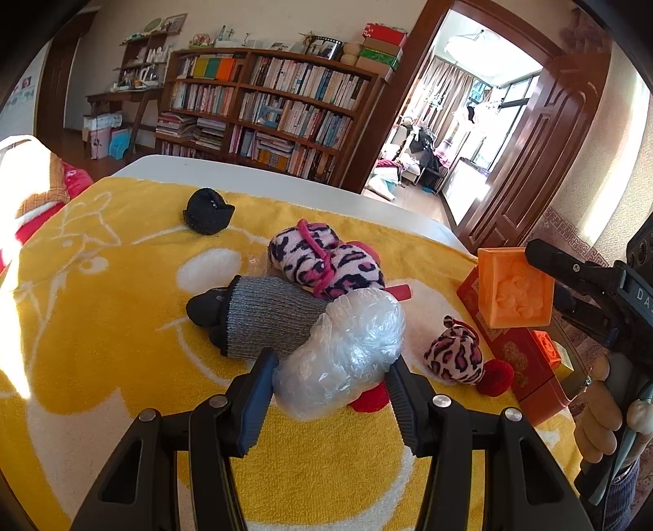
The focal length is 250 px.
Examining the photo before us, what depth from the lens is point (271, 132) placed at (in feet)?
4.256

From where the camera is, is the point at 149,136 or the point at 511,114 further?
the point at 511,114

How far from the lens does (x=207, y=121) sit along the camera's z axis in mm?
1325

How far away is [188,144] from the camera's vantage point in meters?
1.433

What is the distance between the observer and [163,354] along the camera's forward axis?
14.4cm

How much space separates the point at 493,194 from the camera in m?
1.200

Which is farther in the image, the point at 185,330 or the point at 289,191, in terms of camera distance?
the point at 289,191

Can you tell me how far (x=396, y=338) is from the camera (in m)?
0.107

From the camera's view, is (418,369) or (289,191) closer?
(418,369)

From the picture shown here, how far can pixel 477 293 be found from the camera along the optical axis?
315mm

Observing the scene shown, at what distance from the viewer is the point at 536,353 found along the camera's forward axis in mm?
212

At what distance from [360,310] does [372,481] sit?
0.392ft

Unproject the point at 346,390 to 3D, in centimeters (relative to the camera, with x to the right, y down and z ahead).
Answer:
(0.7, 4.3, 10.0)

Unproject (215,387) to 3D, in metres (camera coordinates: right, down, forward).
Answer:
(-0.076, 0.065, 0.145)

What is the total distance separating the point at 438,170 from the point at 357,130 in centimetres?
347.0

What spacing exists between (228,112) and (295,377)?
179.1cm

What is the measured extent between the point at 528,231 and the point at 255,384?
1.196 meters

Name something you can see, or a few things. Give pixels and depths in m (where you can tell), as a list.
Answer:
- pink leopard plush (327, 266): 0.168 m
- yellow towel (102, 327)
- small leopard pouch (453, 355): 0.198 m
- red pompom (496, 378): 0.198 m
- orange block (516, 292): 0.142 m
- black knit ball (206, 213): 0.236 m
